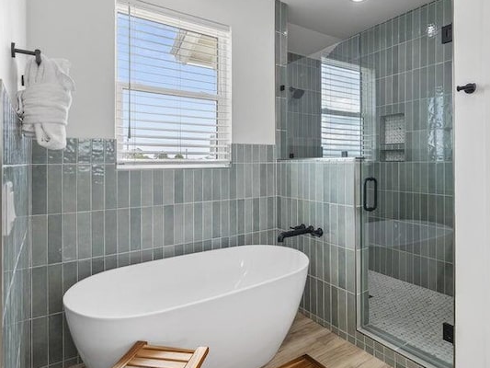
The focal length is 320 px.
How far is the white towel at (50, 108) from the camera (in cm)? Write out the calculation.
Endpoints: (54, 58), (41, 146)
Real size ≈ 34.0 cm
Apparent size = sqrt((54 - 41)^2 + (146 - 58)^2) = 89 px
Depth = focal length * real size / apparent size = 320 * 34.0 / 89 = 122.2 cm
